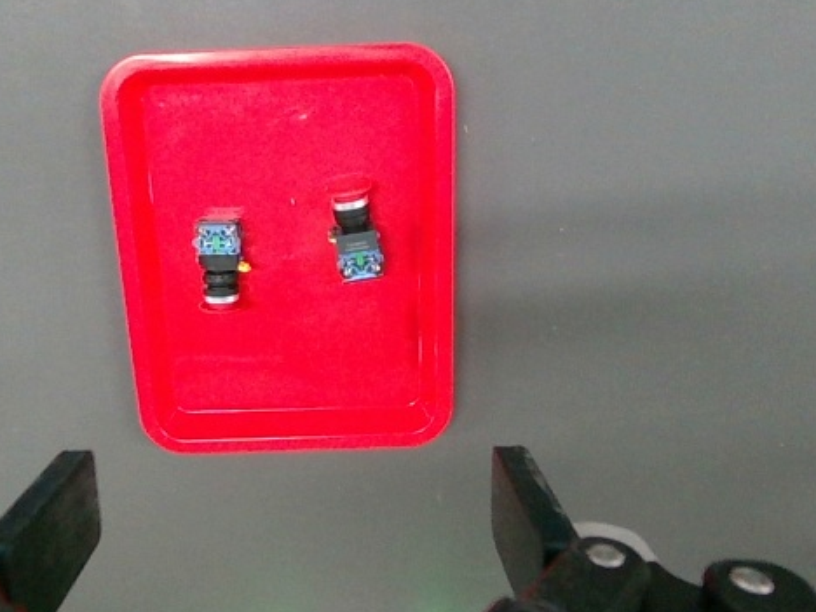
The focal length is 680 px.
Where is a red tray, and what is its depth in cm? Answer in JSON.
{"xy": [321, 360], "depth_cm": 58.7}
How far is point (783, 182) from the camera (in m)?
0.55
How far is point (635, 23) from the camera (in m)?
0.52
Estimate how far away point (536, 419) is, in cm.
60.2
